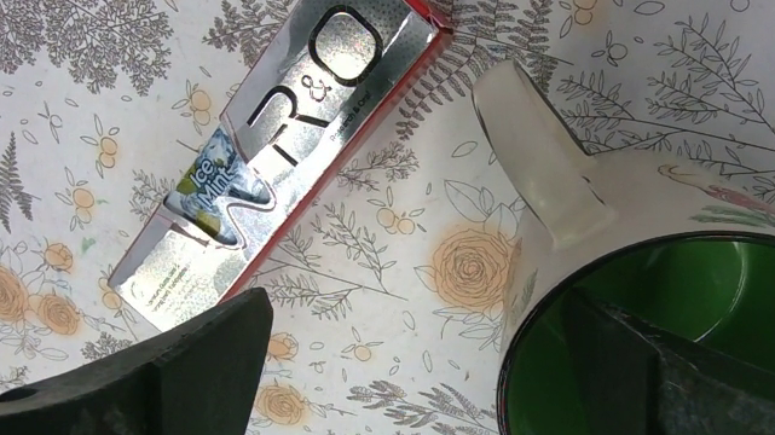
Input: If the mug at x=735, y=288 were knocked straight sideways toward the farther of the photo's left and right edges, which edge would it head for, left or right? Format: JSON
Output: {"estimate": "left"}
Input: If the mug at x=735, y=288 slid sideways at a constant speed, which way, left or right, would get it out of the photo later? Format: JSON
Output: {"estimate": "left"}
